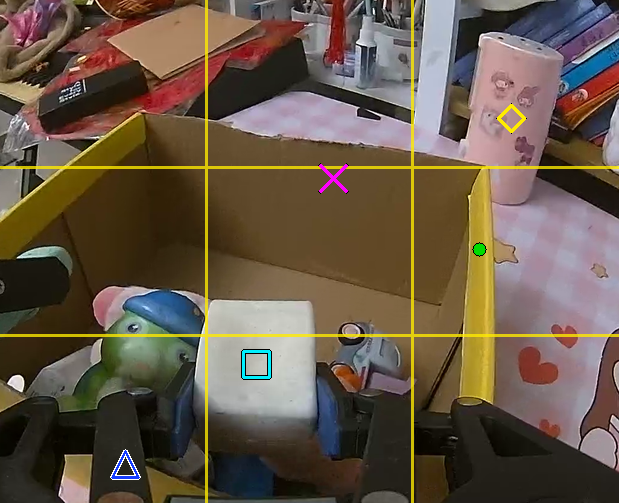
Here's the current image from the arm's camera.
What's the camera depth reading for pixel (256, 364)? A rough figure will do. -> 5 in or so.
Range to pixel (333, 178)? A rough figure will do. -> Looks like 12 in.
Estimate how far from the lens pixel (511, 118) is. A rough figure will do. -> Looks like 16 in.
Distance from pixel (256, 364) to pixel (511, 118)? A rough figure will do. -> Approximately 15 in.
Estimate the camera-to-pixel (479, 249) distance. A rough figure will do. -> Around 8 in.
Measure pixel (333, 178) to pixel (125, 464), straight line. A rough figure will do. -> Estimated: 10 in.
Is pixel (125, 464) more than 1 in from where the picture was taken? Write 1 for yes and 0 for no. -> 1
